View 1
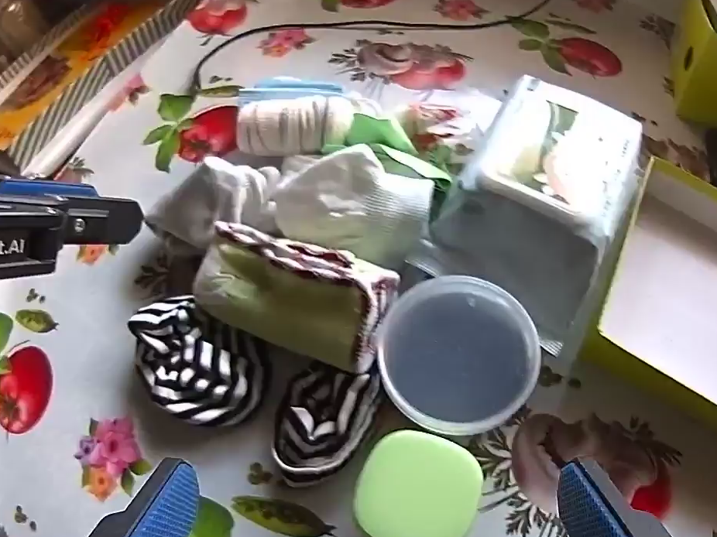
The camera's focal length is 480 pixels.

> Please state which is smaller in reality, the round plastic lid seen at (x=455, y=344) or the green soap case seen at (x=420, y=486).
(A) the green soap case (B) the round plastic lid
A
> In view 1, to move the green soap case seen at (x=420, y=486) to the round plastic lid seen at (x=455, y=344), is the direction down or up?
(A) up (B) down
A
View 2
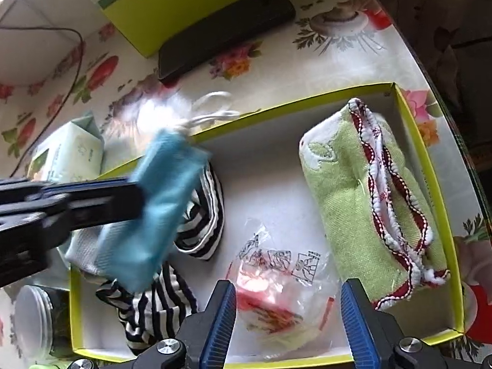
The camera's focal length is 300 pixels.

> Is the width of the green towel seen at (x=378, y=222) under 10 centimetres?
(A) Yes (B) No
A
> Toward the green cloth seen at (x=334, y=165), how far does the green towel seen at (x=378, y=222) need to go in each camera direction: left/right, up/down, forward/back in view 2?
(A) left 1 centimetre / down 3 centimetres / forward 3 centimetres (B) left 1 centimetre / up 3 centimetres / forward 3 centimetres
B
